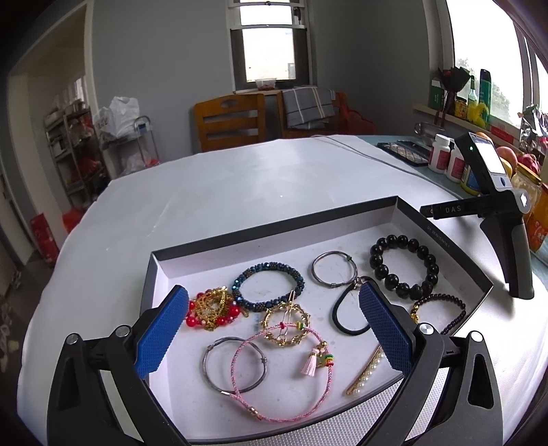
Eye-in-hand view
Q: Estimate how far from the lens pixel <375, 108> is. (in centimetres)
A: 106.8 cm
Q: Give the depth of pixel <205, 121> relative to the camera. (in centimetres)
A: 109.7 cm
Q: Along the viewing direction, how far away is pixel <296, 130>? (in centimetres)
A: 112.5 cm
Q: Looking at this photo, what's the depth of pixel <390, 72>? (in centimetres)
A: 83.9 cm
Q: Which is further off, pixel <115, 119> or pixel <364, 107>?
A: pixel <364, 107>
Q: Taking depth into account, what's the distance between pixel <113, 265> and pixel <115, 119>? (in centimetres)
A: 98.8 cm
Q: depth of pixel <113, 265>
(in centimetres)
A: 22.6 cm
